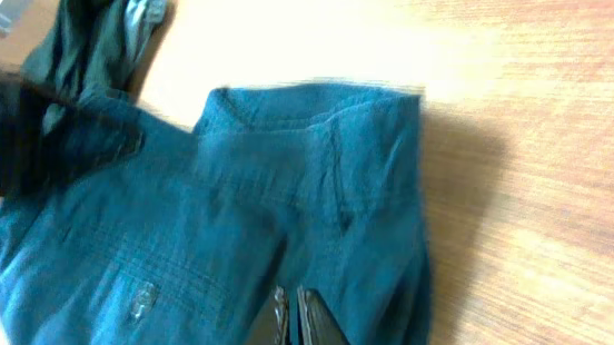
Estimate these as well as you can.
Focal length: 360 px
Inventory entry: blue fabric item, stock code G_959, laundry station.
Query: Would the point at 55,179 be more than 18 centimetres from the camera in this shot?
Result: yes
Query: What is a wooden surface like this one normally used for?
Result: It is normally used as a surface for putting or working on things.
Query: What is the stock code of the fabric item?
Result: G_959
Query: What's the as-the-crow-flies distance from the spot @ 227,218 to the point at 104,196? Answer in cm. Number only.
Result: 9.6
Query: Depth estimate for the spot @ 227,218, please. Answer in cm. Number only.
Result: 20.8
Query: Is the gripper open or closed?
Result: It can't be clearly told from this view.
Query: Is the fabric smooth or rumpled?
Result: The fabric is rumpled, with folds and creases.
